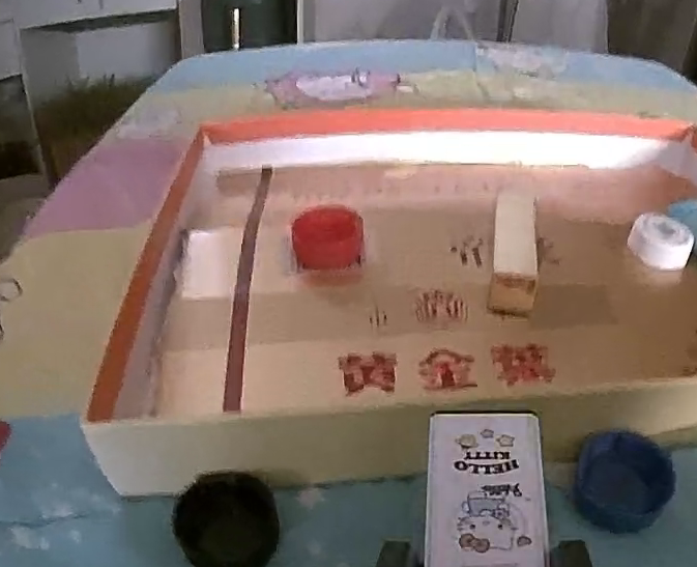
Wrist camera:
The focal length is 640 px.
[request] Would you say the blue cap at (623, 480) sits under 20 cm away from the camera? Answer in JSON.
[reply] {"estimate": true}
[request] Would you say the tan block at (514, 253) sits under 50 cm away from the camera? Answer in JSON.
[reply] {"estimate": true}
[request] Would you say the white cap at (660, 243) sits under 38 cm away from the camera? Answer in JSON.
[reply] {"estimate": true}
[request] Would you say the spot at (663, 348) sits under 55 cm away from the camera? Answer in JSON.
[reply] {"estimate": true}
